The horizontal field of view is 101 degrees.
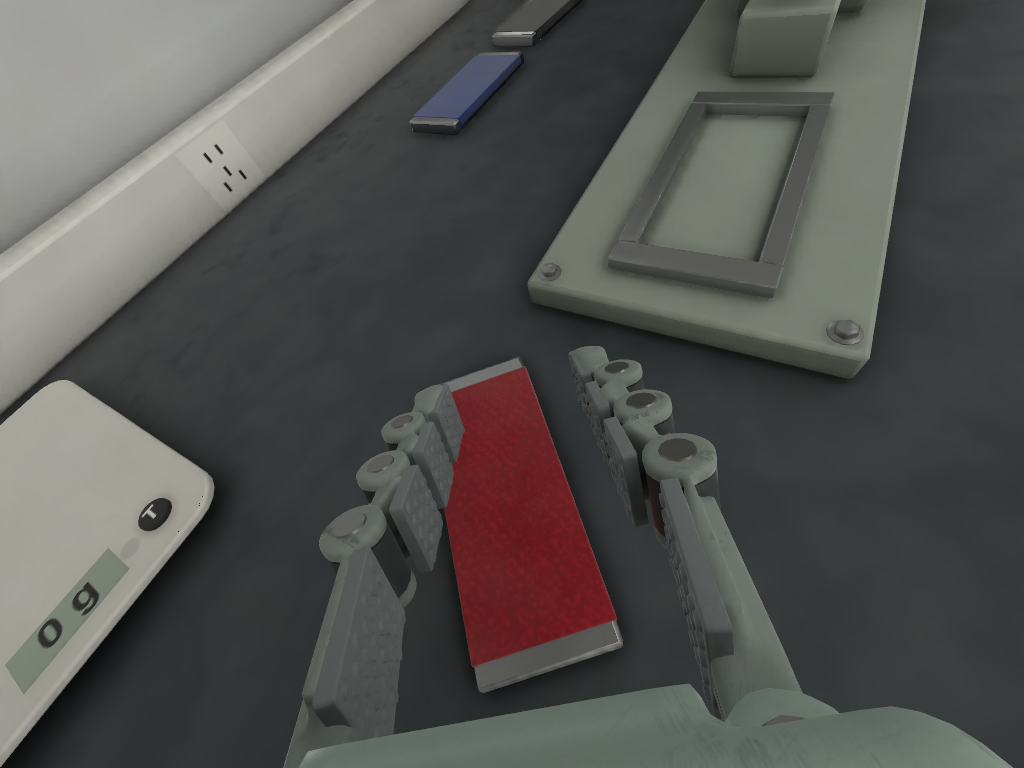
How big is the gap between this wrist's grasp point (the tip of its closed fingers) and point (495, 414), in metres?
0.08

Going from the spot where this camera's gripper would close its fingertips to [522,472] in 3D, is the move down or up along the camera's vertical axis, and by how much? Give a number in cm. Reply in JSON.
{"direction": "down", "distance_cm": 3.2}

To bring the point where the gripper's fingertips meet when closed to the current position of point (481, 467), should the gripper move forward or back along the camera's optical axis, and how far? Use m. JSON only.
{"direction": "forward", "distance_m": 0.062}

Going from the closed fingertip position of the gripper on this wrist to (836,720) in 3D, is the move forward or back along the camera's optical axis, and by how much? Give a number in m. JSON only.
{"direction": "back", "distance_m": 0.115}

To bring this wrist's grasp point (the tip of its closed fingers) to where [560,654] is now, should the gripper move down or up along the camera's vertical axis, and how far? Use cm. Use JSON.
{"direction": "down", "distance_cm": 9.4}

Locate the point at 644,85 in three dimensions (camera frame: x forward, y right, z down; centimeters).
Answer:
(40.0, 12.6, -28.5)

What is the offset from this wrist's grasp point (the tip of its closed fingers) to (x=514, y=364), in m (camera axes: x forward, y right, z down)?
(0.093, 0.000, -0.022)

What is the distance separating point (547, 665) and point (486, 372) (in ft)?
0.47

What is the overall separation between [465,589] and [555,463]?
69 millimetres

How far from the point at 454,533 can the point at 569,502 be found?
0.06 metres

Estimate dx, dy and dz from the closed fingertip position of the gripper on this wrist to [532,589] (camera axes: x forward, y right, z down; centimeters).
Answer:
(2.7, 0.7, 7.6)

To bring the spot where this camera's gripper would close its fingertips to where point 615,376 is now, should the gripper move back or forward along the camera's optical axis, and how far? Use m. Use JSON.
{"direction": "back", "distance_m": 0.021}

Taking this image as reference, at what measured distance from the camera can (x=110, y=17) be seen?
1.164ft

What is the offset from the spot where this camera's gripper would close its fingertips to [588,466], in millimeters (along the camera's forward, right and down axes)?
(63, 38, 31)

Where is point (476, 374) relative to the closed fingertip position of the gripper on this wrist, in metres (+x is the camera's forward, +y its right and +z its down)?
(0.095, -0.022, -0.016)

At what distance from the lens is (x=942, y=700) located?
0.468 feet

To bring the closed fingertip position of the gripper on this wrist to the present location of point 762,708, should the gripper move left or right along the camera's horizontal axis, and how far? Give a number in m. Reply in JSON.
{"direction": "right", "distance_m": 0.026}

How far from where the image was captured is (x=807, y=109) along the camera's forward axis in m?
0.29

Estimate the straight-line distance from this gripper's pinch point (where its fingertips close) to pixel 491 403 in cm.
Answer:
8.2

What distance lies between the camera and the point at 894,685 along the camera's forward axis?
147mm
